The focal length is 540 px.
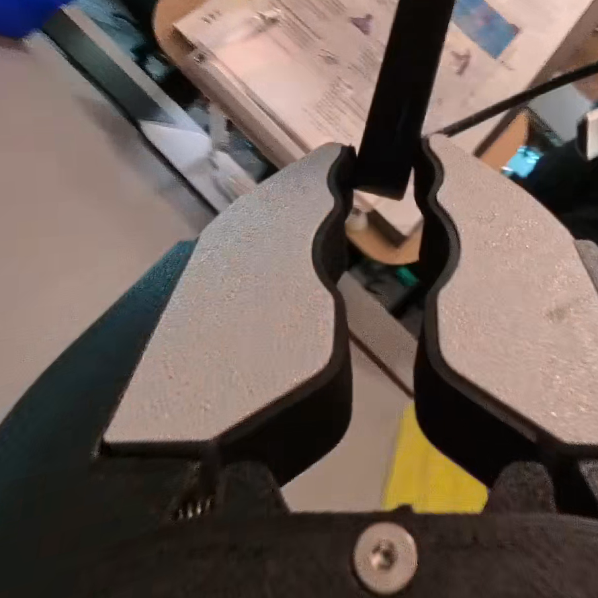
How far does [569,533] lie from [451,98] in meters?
0.52

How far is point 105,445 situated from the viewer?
0.07m

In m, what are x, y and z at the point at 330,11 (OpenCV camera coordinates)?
(0.031, -0.283, 0.487)

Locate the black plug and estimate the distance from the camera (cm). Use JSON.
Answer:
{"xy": [406, 74], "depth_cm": 11.4}

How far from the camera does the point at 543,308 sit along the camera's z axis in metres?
0.08

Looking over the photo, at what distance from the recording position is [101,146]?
0.47 m

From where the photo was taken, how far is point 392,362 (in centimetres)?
59.4

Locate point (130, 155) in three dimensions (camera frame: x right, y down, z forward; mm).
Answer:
(-144, -131, 491)

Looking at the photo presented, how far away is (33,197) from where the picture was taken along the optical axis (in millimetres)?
348

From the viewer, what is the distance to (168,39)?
1.537 ft

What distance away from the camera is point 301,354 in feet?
0.26

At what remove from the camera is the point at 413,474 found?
378 millimetres
